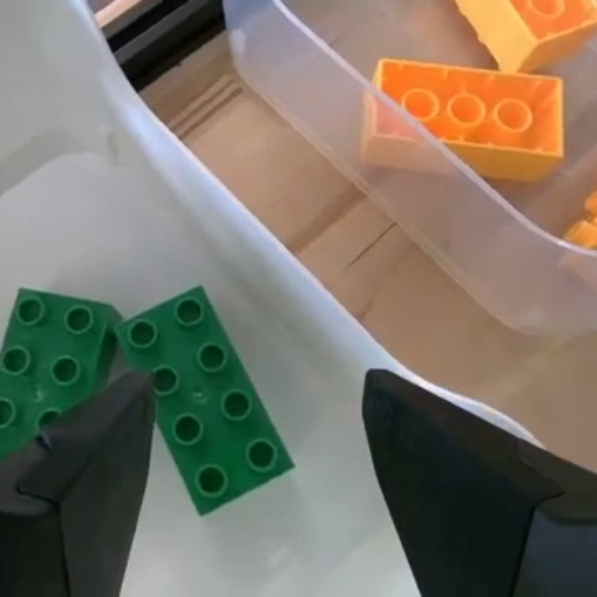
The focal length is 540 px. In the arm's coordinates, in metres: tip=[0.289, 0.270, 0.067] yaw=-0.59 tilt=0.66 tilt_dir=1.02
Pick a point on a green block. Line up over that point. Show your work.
Green block: pixel (213, 422)
Where the gripper would land: (260, 423)
Gap right in the image ≈ -0.014 m
Gap up in the image ≈ 0.001 m
Image right, in the arm's axes = (cos(yaw), sin(yaw)) = (cos(-0.59), sin(-0.59)) = (0.831, -0.556)
Image up, in the arm's axes = (-sin(yaw), cos(yaw)) = (0.556, 0.831)
Move = gap right · image right + gap up · image up = -0.014 · (0.831, -0.556) + 0.001 · (0.556, 0.831) = (-0.011, 0.009) m
Target = tip + move = (0.289, 0.270) + (-0.011, 0.009) = (0.278, 0.279) m
Length of the move = √((-0.011)² + 0.009²) = 0.014 m
Already lined up (within 0.02 m)? 0.014 < 0.02, so yes
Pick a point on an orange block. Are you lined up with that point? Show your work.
Orange block: pixel (534, 32)
Where the gripper would land: (260, 423)
Gap right in the image ≈ 0.105 m
Gap up in the image ≈ 0.140 m
Image right, in the arm's axes = (cos(yaw), sin(yaw)) = (cos(-0.59), sin(-0.59)) = (0.831, -0.556)
Image up, in the arm's axes = (-sin(yaw), cos(yaw)) = (0.556, 0.831)
Move = gap right · image right + gap up · image up = 0.105 · (0.831, -0.556) + 0.140 · (0.556, 0.831) = (0.165, 0.058) m
Target = tip + move = (0.289, 0.270) + (0.165, 0.058) = (0.454, 0.328) m
Length of the move = √(0.165² + 0.058²) = 0.175 m
Lined up (within 0.02 m)? 0.175 ≥ 0.02, so no
